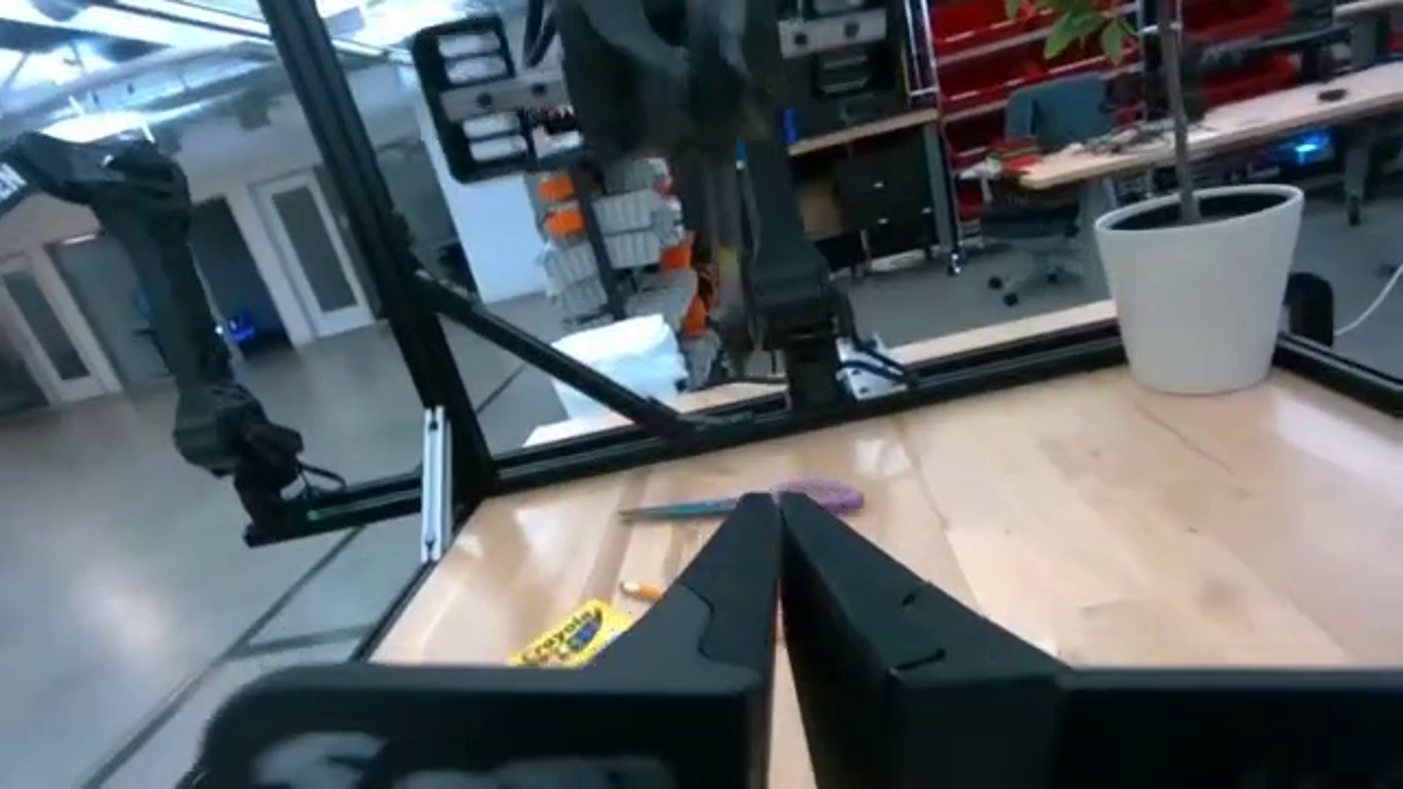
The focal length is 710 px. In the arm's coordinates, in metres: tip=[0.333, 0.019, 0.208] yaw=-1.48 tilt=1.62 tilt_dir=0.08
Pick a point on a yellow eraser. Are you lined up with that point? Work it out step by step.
Yellow eraser: at (582, 634)
Spot straight below the gripper: below the picture
Offset right in the picture ≈ -0.138 m
Offset up in the picture ≈ 0.263 m
Picture right, in the arm's axes = (cos(yaw), sin(yaw)) = (cos(-1.48), sin(-1.48)) = (0.091, -0.996)
Picture up, in the arm's axes = (-sin(yaw), cos(yaw)) = (0.996, 0.091)
Move = offset right * picture right + offset up * picture up = -0.138 * (0.091, -0.996) + 0.263 * (0.996, 0.091) = (0.249, 0.161) m
New position = tip + move = (0.333, 0.019) + (0.249, 0.161) = (0.582, 0.180) m
Distance to move = sqrt(0.249^2 + 0.161^2) = 0.297 m
Lined up (within 0.02 m)? 0.297 >= 0.02, so no
